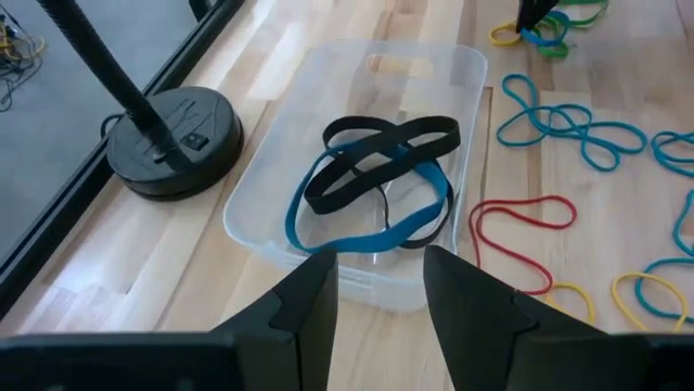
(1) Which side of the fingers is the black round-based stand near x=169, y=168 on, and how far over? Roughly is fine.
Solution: left 17 cm
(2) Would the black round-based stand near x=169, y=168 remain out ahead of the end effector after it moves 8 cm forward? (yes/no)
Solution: yes
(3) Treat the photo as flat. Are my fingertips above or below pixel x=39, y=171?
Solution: below
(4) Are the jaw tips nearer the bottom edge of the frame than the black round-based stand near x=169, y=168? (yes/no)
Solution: yes
